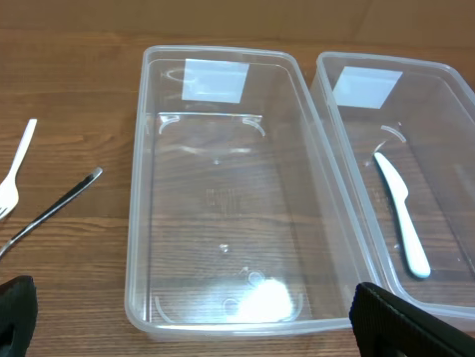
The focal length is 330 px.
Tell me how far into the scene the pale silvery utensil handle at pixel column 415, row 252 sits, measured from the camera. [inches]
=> It's 13.9in away.
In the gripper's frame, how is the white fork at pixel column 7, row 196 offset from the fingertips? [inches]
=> The hand-frame displacement from the fingertips to the white fork at pixel column 7, row 196 is 8.2in left, 4.1in down and 9.4in forward.
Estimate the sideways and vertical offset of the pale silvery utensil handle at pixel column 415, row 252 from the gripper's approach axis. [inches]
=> It's 9.6in right and 6.2in down in the gripper's frame.
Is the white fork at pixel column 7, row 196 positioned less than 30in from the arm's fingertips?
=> yes
